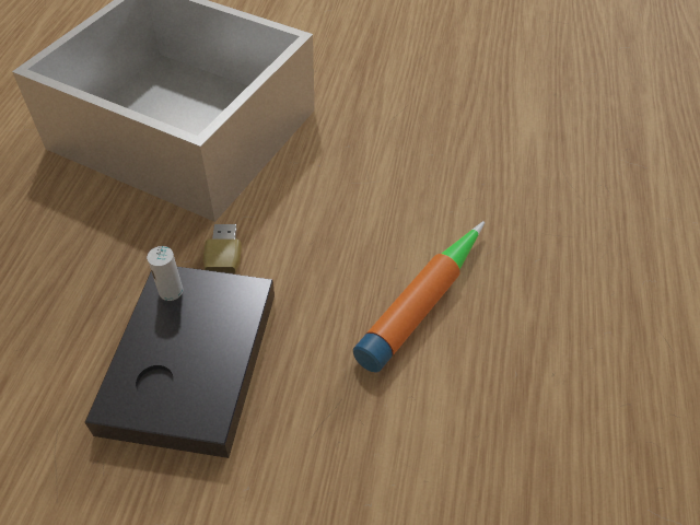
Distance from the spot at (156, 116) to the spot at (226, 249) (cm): 12.5
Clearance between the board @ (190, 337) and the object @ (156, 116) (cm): 4.4
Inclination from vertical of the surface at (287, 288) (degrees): 90
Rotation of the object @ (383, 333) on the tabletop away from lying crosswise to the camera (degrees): 53
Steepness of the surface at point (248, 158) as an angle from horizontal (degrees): 90
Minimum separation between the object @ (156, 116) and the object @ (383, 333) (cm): 11.4
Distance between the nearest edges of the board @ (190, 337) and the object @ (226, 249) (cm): 0.7
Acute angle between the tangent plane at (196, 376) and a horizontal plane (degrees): 0
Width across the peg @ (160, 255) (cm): 1.2
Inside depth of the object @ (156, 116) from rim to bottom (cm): 5.0
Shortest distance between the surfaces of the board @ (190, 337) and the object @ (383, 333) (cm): 4.5
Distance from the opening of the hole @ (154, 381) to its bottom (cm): 0.3
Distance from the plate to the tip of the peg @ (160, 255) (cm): 2.7
